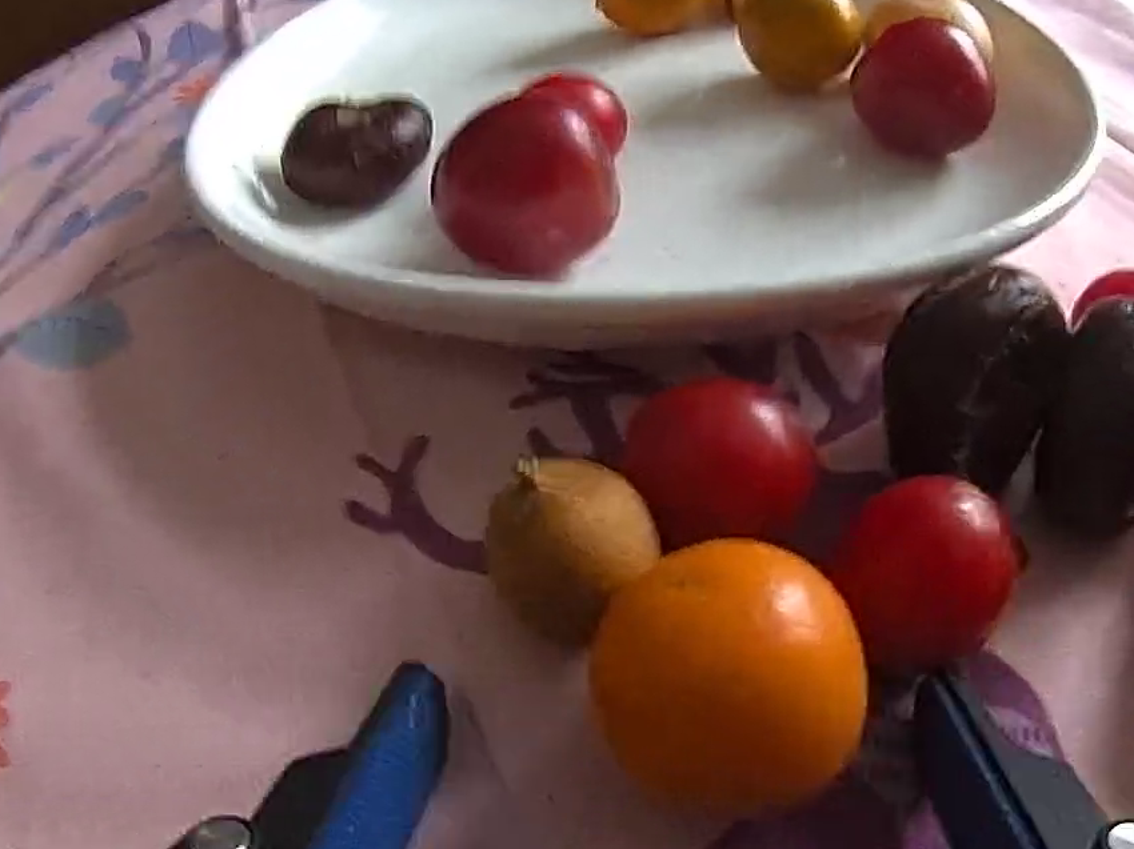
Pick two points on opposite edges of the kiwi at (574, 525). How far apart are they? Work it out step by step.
Physical size: about 2.5 cm
Endpoints: (510, 604), (619, 473)
Apparent size = sqrt((619 - 510)^2 + (604 - 473)^2) = 170 px
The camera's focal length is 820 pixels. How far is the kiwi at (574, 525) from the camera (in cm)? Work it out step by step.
Distance from the camera = focal length * physical size / apparent size = 820 * 2.5 / 170 = 12.1 cm
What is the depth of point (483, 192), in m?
0.15
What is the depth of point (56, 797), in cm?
10.8
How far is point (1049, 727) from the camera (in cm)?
12.0
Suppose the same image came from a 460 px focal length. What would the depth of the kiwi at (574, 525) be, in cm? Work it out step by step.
Distance from the camera = focal length * physical size / apparent size = 460 * 2.5 / 170 = 6.8 cm
